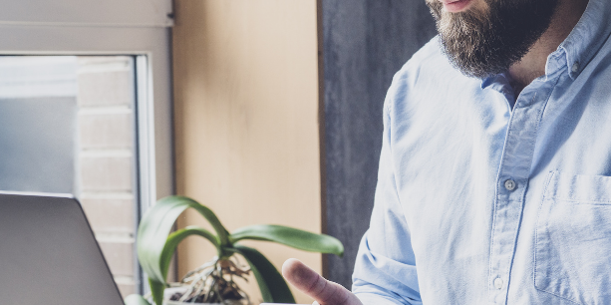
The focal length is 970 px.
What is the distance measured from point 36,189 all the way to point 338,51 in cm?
74

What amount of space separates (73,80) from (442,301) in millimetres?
1145

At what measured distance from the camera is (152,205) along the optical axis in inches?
85.9

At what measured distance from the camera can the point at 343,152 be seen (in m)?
2.18

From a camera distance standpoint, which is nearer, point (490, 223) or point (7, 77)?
point (490, 223)

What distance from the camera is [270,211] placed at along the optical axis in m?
2.27

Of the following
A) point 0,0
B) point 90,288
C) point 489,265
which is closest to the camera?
point 90,288

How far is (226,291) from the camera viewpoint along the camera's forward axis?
2.11m

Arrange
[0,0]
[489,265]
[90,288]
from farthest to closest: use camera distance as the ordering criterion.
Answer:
[0,0] > [489,265] > [90,288]

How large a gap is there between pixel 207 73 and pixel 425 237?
1023 mm

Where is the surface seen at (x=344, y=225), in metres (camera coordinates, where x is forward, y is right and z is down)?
(2.19, 0.09, 0.16)

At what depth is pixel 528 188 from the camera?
1.34m

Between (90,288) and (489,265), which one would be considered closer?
(90,288)

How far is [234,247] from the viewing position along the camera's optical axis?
2.05 metres

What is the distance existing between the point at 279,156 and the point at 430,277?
85 centimetres

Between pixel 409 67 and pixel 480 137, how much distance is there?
24cm

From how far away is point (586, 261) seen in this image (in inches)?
49.8

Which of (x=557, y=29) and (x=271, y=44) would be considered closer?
(x=557, y=29)

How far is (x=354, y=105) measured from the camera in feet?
7.09

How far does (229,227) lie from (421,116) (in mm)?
915

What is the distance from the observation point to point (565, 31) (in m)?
1.43

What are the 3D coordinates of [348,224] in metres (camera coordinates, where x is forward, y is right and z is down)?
(2.18, 0.10, 0.16)

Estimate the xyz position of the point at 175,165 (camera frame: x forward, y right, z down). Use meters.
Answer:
(2.42, -0.32, 0.03)
